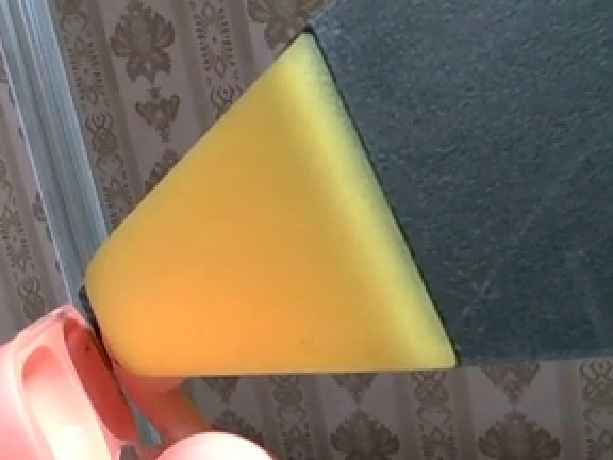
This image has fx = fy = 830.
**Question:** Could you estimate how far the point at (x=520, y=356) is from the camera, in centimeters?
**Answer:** 8.3cm

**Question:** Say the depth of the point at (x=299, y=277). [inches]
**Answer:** 3.3in

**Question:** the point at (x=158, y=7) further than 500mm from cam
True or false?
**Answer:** true

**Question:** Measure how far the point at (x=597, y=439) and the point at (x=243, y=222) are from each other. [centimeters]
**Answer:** 70.0cm

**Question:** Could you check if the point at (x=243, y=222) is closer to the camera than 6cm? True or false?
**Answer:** false

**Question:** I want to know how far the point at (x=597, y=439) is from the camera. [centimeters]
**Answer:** 71.4cm

